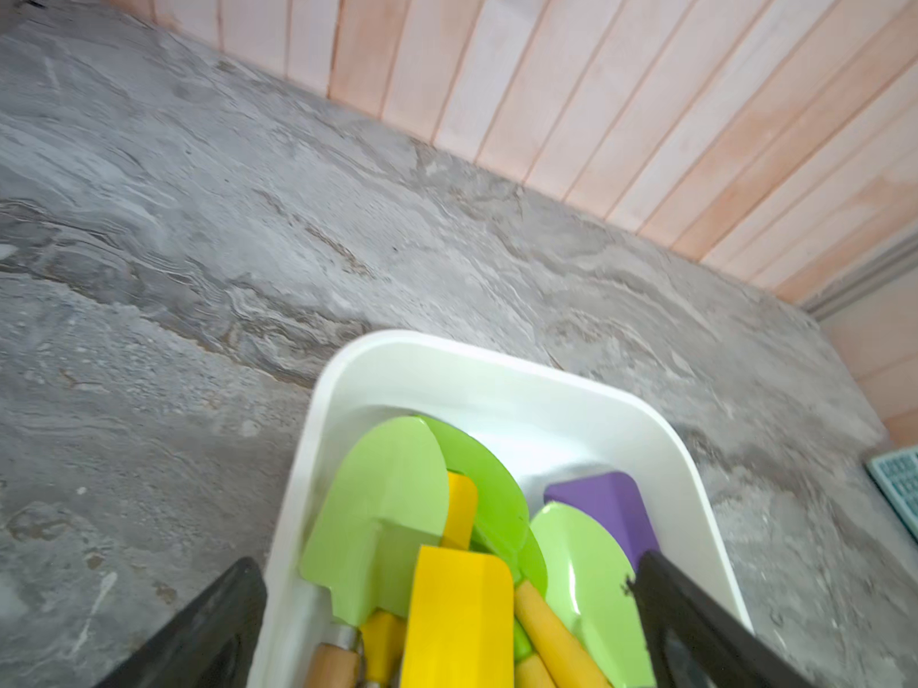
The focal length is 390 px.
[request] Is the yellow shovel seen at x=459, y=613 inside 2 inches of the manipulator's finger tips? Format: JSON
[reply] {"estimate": false}
